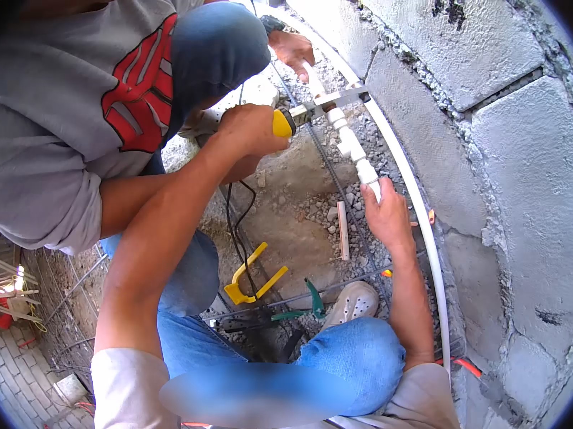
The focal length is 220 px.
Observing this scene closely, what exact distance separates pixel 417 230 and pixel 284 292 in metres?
0.412

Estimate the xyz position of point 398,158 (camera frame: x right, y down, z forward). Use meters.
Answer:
(0.251, -0.127, 0.439)

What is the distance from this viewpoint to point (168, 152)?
0.621 m

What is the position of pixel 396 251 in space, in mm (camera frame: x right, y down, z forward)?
(179, 60, 324)

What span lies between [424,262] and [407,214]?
331mm

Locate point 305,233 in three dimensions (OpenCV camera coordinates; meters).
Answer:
(0.050, 0.051, 0.581)

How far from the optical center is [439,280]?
1.434 feet

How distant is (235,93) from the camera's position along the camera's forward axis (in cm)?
56.7

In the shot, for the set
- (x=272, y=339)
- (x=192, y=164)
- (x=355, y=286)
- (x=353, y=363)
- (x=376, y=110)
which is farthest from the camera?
(x=272, y=339)

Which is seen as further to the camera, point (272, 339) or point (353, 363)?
point (272, 339)

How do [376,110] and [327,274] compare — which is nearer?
[376,110]

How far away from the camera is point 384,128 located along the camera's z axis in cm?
43.7

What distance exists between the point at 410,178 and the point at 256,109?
0.355 meters

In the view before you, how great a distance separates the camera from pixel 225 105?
0.528 m

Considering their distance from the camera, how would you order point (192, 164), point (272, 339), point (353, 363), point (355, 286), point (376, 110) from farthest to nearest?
point (272, 339), point (355, 286), point (376, 110), point (192, 164), point (353, 363)

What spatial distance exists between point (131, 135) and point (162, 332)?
370 mm

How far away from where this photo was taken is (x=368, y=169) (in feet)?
1.234

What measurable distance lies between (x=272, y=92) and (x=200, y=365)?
671 millimetres

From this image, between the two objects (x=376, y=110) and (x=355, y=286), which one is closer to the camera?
(x=376, y=110)

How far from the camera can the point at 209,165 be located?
243 mm

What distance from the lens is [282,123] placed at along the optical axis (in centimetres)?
34.4

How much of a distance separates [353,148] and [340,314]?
0.425 m

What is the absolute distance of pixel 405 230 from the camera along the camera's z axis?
32.8 centimetres
